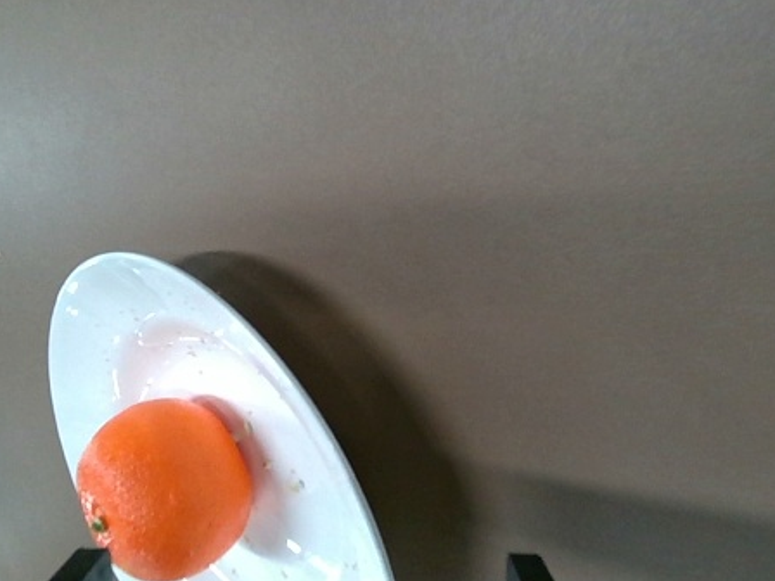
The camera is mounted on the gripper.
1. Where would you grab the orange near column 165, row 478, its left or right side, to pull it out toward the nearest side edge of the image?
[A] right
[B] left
B
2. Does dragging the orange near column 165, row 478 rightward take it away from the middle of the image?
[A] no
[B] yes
A
